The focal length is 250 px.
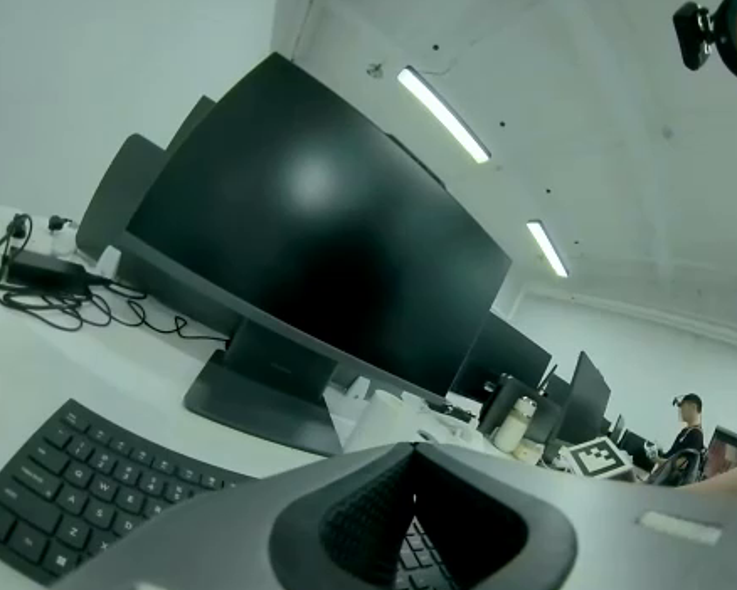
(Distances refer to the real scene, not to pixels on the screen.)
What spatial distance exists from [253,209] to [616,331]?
466.9 centimetres

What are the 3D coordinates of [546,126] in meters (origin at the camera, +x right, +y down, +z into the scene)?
(1.775, -1.843, 2.035)

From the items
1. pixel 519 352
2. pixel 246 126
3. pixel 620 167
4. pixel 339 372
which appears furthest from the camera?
pixel 620 167

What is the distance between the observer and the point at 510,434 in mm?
709

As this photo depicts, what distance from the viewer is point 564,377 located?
3063mm

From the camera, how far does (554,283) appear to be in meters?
3.954

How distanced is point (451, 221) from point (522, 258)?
483.8 centimetres

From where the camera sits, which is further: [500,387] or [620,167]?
[620,167]

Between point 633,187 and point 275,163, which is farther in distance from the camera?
point 633,187

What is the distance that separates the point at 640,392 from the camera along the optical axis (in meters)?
2.119

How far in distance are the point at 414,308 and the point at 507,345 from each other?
2.800 ft

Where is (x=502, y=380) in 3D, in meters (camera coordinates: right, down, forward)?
(0.485, 0.314, 0.812)

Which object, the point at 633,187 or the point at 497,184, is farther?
the point at 497,184

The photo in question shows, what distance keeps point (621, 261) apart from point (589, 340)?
135.4cm

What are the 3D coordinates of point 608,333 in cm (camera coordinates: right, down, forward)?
(367.5, 53.8, 285.3)

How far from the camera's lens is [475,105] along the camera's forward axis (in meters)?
2.343

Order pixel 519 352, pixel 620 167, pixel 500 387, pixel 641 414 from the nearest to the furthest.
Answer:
pixel 500 387, pixel 519 352, pixel 620 167, pixel 641 414

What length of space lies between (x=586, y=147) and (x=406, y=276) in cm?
306.3

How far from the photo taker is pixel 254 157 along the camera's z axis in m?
0.292

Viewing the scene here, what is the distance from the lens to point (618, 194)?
2004mm

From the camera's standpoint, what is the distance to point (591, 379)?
67.5 centimetres

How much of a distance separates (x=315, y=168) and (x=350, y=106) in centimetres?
11.2

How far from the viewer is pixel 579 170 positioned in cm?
216.4
